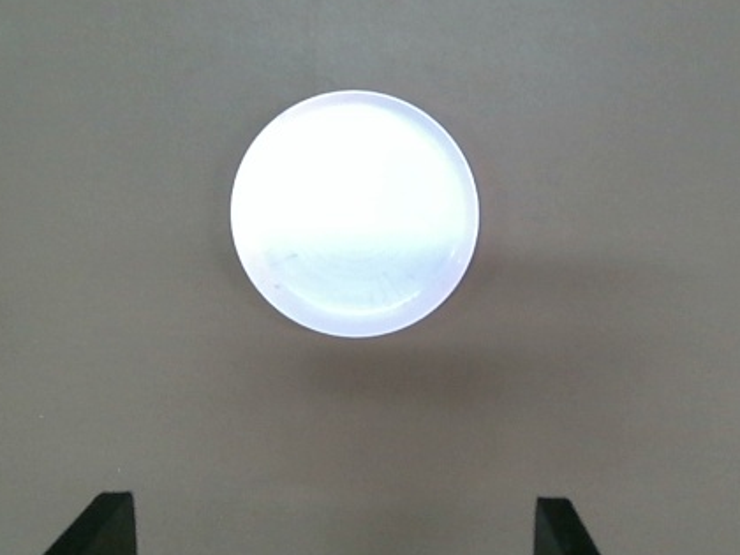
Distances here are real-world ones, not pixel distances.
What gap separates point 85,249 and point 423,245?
0.266m

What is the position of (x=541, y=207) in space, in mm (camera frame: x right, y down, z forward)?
(131, -54, 515)

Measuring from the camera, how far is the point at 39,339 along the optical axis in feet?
1.833

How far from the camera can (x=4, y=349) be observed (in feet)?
1.845

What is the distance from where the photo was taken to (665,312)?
52.8 centimetres

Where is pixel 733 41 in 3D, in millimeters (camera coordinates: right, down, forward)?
(265, -172, 482)

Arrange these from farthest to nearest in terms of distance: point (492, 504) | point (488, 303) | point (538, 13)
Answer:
point (492, 504) > point (488, 303) > point (538, 13)

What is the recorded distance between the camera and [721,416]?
1.782 ft

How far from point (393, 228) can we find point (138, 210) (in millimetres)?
199

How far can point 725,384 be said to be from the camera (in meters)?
0.537

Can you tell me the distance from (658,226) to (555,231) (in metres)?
0.078

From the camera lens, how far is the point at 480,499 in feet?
1.867

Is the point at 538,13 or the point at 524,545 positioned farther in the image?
the point at 524,545

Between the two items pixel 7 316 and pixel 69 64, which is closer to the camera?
pixel 69 64

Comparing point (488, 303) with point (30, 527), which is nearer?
point (488, 303)

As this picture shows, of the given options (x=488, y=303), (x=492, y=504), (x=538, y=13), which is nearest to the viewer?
(x=538, y=13)

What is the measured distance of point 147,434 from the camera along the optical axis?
57.2cm

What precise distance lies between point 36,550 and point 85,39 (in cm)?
43.3

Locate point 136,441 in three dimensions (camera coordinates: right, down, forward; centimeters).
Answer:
(-19.4, 13.6, 57.4)

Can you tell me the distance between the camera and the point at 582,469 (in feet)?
1.832

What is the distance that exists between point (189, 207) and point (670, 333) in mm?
389

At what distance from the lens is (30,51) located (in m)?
0.510

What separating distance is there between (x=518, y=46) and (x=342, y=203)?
0.568ft
